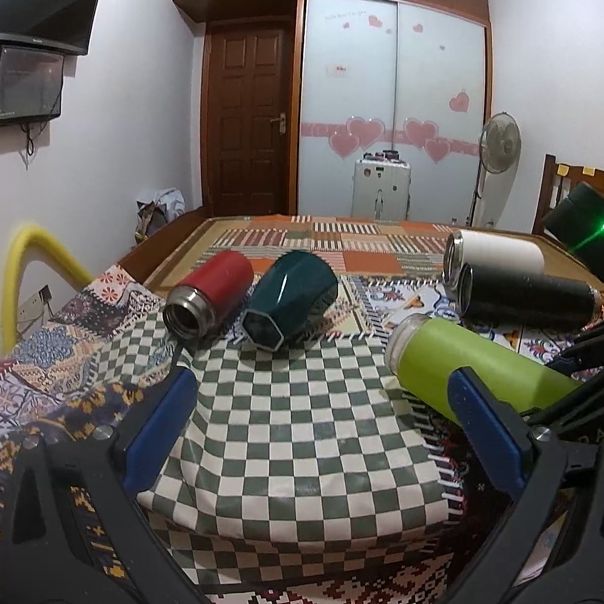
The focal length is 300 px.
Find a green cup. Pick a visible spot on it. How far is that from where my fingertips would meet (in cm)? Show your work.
Where the fingertips would meet: at (321, 361), depth ~ 13.1 cm
Green cup: at (296, 291), depth ~ 25.7 cm
Ahead = object depth - fingertip depth = 25.7 - 13.1 = 12.6 cm
Right of the fingertips ~ -2.2 cm
Down from the fingertips ~ -2.8 cm
Total distance = sqrt(ahead**2 + right**2 + down**2) = sqrt(12.6**2 + (-2.2)**2 + (-2.8)**2) = 13.1 cm
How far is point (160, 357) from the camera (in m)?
0.233
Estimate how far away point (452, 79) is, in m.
1.776
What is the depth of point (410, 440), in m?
0.177
